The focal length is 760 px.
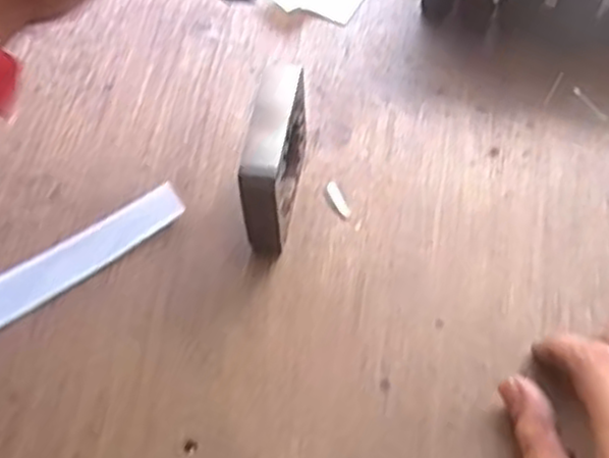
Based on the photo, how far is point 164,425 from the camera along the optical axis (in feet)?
1.226

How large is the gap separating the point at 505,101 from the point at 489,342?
0.158 metres

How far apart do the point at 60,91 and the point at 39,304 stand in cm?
14.5

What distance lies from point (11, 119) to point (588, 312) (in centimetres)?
35.2

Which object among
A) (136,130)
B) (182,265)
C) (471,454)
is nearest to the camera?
(471,454)

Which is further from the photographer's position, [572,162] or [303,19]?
[303,19]

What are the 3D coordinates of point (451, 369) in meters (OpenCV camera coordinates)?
(0.072, 0.069, 0.382)

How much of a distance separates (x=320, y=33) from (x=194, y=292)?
0.649 ft

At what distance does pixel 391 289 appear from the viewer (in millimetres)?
405

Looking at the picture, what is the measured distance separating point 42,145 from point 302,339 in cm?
20.3

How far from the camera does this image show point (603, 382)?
0.323 metres

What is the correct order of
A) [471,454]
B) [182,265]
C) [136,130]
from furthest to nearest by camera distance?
[136,130] → [182,265] → [471,454]

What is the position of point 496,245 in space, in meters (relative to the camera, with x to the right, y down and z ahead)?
(0.104, 0.008, 0.415)

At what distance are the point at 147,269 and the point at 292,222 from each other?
0.275 ft

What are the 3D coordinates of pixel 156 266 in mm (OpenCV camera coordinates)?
(-81, 20, 417)

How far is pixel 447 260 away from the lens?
1.352ft

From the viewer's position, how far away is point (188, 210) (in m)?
0.431

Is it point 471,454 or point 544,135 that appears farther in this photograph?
point 544,135

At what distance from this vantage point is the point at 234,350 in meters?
0.391

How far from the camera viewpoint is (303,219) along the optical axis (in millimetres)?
430

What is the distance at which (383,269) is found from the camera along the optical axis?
0.411 metres

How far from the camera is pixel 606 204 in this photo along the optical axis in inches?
16.73

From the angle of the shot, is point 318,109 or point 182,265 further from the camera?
point 318,109
